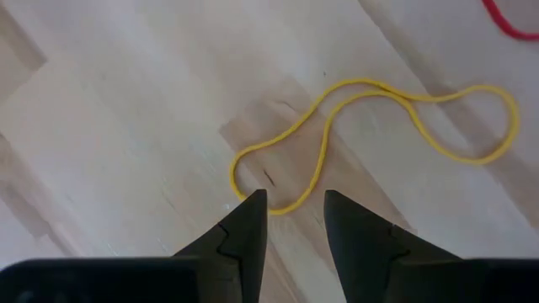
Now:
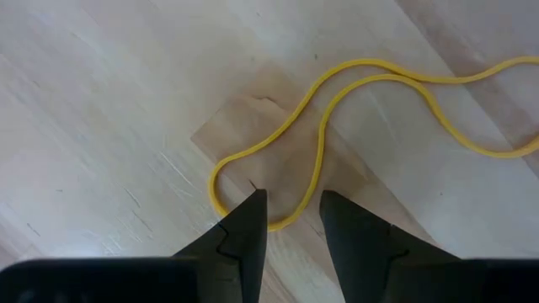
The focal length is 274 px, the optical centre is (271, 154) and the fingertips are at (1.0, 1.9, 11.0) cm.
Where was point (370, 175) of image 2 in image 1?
[363, 171]
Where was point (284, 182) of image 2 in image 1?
[291, 172]
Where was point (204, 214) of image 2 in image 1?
[224, 196]
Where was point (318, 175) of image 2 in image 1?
[320, 168]
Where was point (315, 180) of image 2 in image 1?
[317, 172]
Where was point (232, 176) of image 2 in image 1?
[249, 164]
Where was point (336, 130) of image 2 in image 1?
[337, 132]
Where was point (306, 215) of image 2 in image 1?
[308, 202]
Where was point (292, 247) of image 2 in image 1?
[294, 229]
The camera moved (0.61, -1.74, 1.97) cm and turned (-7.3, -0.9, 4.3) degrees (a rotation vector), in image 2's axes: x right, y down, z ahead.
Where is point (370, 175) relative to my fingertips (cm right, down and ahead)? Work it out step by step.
Match in image 1: (363, 171)
Lens distortion: small
Corrected for the turn = (363, 171) rotated by (7.3, 0.9, -4.3) degrees = (368, 129)
Parallax in y = 129 − 175 = -46 px
Pixels from centre = 129 − 154 = -25 px
Depth = (focal length × move down − pixels from centre × move ahead) ÷ parallax = (274 × (-1.74) − (-25) × 1.97) ÷ (-46) = (-476.76 − (-49.25)) ÷ (-46) = -427.51 ÷ (-46) = 9.3 cm
Right of the camera = (x − centre x) × depth ÷ focal length = (370 − 271) × 9.3 ÷ 274 = 3.4 cm
Down from the camera = (y − centre y) × depth ÷ focal length = (175 − 154) × 9.3 ÷ 274 = 0.7 cm
From the fingertips = (right, down, depth) − fingertips = (3.4, 0.7, 9.3) − (1.0, 1.9, 11.0) = (2.4, -1.2, -1.7) cm
Between the fingers? maybe
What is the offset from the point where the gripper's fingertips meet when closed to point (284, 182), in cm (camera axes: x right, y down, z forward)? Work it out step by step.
Match in image 1: (291, 172)
Lens distortion: small
Corrected for the turn = (291, 172) rotated by (7.3, 0.9, -4.3) degrees = (295, 135)
Parallax in y = 135 − 182 = -47 px
Pixels from centre = 135 − 154 = -19 px
Depth = (focal length × move down − pixels from centre × move ahead) ÷ parallax = (274 × (-1.74) − (-19) × 1.97) ÷ (-47) = (-476.76 − (-37.43)) ÷ (-47) = -439.33 ÷ (-47) = 9.3 cm
Right of the camera = (x − centre x) × depth ÷ focal length = (284 − 271) × 9.3 ÷ 274 = 0.4 cm
Down from the camera = (y − centre y) × depth ÷ focal length = (182 − 154) × 9.3 ÷ 274 = 1.0 cm
From the fingertips = (right, down, depth) − fingertips = (0.4, 1.0, 9.3) − (1.0, 1.9, 11.0) = (-0.6, -0.9, -1.7) cm
Between the fingers? maybe
